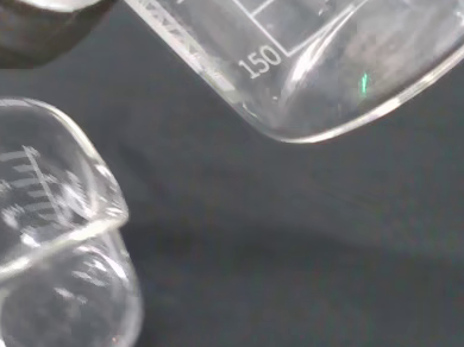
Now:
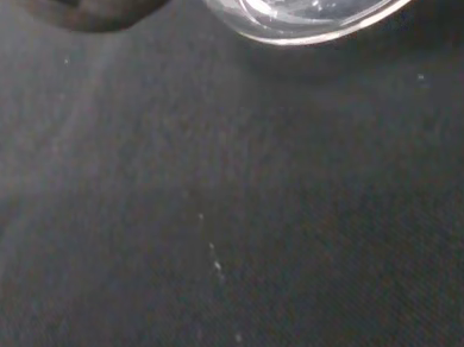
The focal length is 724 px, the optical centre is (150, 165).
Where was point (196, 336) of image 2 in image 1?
[260, 165]
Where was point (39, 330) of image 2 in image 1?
[172, 156]
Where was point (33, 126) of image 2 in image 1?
[145, 59]
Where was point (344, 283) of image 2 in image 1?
[325, 153]
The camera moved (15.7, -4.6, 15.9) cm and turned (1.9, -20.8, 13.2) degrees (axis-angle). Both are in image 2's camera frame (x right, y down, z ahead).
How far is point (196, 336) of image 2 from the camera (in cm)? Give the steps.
Match in image 1: (260, 165)
Lens distortion: small
Without the rotation = (260, 165) rotated by (-1.9, 20.8, -13.2) degrees = (555, 129)
Shift in x = 555 - 196 = 359 px
Pixels from centre = 555 - 150 = 405 px
Depth = (focal length × move right - pixels from centre × move ahead) / shift = (724 × 15.7 - 405 × 15.9) / 359 = (11366.8 - 6439.5) / 359 = 4927.3 / 359 = 13.7 cm
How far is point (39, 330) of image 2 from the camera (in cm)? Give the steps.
Match in image 1: (172, 156)
Lens distortion: small
Without the rotation = (172, 156) rotated by (-1.9, 20.8, -13.2) degrees = (448, 143)
Shift in x = 448 - 39 = 409 px
Pixels from centre = 448 - 150 = 298 px
Depth = (focal length × move right - pixels from centre × move ahead) / shift = (724 × 15.7 - 298 × 15.9) / 409 = (11366.8 - 4738.2) / 409 = 6628.6 / 409 = 16.2 cm
